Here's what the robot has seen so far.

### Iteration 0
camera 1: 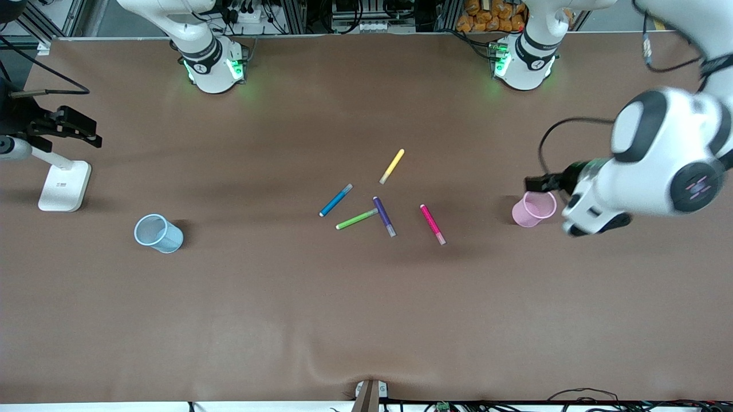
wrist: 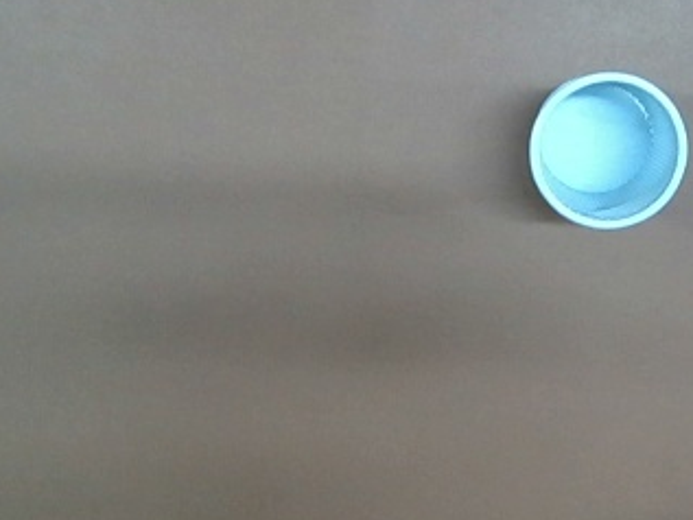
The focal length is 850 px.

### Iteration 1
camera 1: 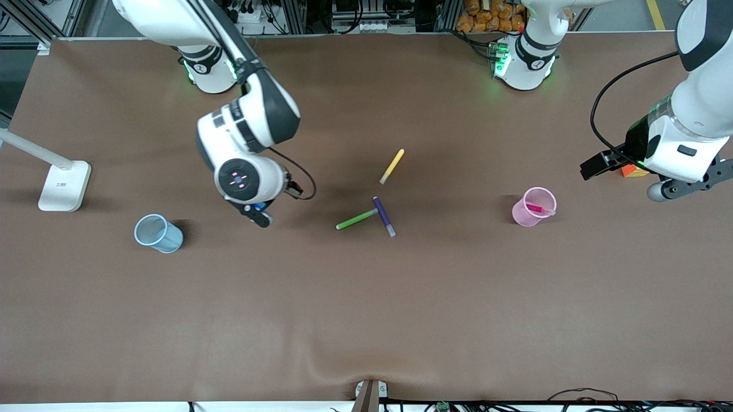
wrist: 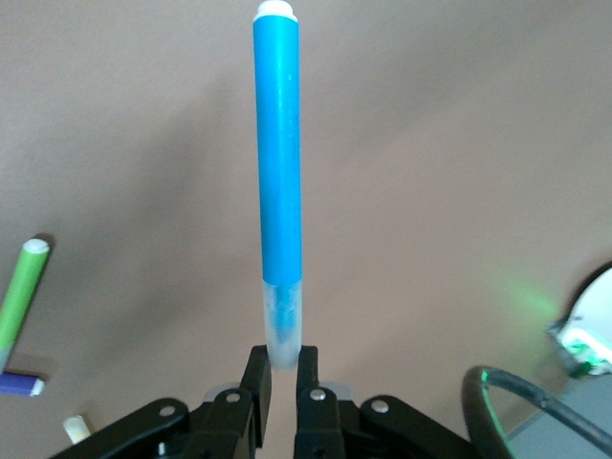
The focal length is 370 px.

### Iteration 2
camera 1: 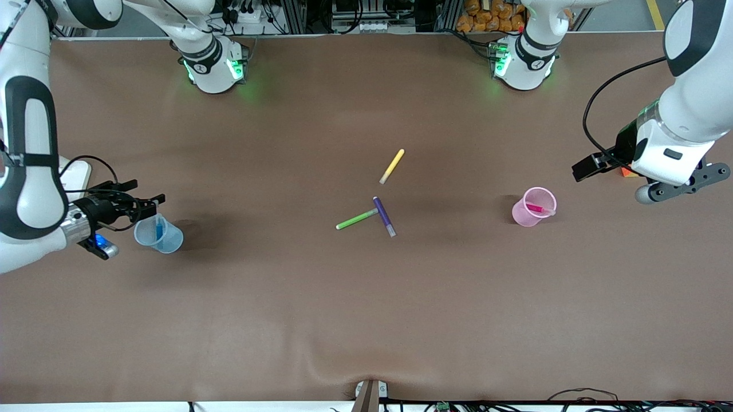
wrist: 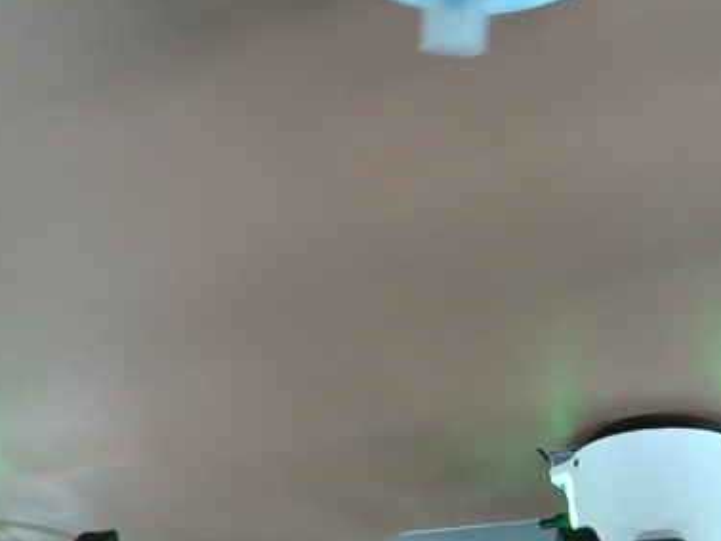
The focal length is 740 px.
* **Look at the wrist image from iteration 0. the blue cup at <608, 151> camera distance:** 0.555 meters.
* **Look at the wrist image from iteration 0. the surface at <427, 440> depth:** 0.626 meters.
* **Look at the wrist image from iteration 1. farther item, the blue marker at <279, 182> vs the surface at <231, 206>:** The surface at <231, 206>.
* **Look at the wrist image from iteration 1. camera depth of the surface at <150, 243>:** 0.305 meters.
